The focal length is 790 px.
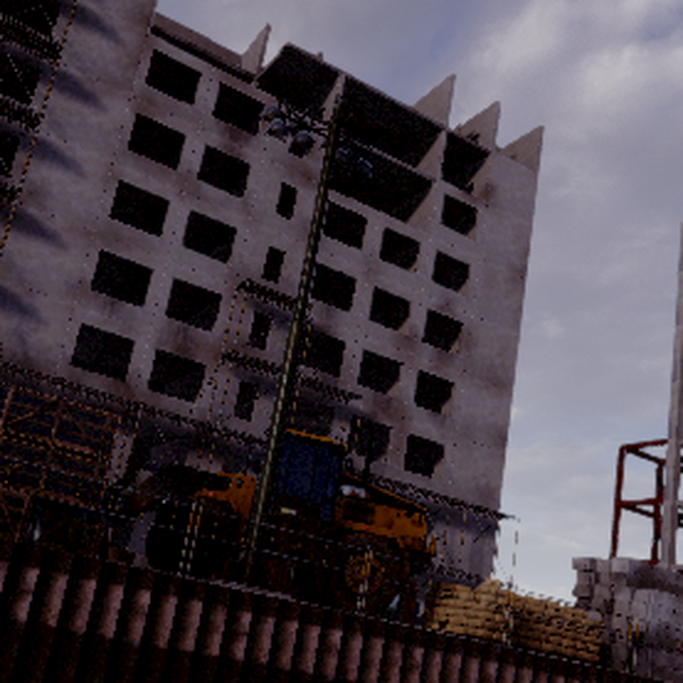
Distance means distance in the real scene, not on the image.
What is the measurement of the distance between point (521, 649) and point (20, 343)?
2727cm

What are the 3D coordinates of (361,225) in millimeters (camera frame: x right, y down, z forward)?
(964, -7048, 50650)

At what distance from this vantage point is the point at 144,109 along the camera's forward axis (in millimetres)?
42227

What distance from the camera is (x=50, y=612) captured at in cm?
1221

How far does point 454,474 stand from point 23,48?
33186 mm

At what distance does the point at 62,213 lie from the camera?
1514 inches

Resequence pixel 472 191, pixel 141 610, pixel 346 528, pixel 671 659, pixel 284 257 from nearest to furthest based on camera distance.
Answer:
pixel 141 610, pixel 346 528, pixel 671 659, pixel 284 257, pixel 472 191

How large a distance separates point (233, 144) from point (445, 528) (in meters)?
25.2

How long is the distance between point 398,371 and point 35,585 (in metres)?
37.6

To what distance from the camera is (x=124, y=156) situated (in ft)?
134

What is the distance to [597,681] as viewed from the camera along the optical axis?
18465mm

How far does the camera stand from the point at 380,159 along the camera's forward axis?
5087 cm

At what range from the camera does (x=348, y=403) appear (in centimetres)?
4506

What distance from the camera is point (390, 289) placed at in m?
48.5

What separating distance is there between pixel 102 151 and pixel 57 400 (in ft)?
96.3

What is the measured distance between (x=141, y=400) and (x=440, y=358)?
63.5 ft

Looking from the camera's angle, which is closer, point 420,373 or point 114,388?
point 114,388

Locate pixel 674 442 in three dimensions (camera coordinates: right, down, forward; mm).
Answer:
(21119, 6757, 53198)

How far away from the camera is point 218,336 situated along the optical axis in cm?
4154

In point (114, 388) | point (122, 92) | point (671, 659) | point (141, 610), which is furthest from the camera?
point (122, 92)

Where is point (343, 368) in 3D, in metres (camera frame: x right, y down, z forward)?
(-0.05, 1.68, 45.41)

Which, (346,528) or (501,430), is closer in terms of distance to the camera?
(346,528)

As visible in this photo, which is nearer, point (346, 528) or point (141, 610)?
point (141, 610)
